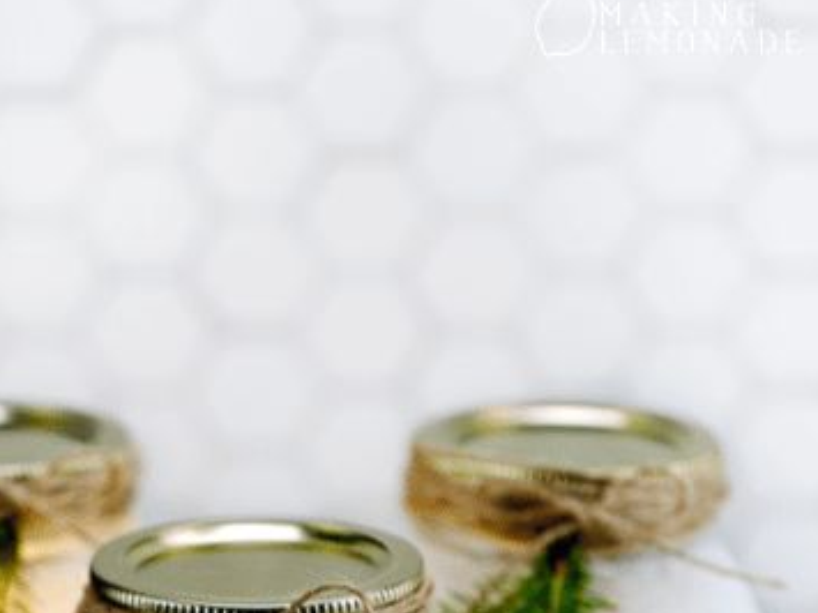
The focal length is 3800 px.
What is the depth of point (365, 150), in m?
0.969
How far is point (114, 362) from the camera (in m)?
0.984
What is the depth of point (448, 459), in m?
0.850
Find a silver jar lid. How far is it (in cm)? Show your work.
Position in the image: (254, 593)
Opposite edges: (84, 598), (425, 588)
Apparent span = sqrt((425 - 84)^2 + (598 - 588)^2) = 341 px
True span ≈ 6.9 cm
Distance from the camera = focal length * true span / apparent span = 3800 * 6.9 / 341 = 76.9 cm
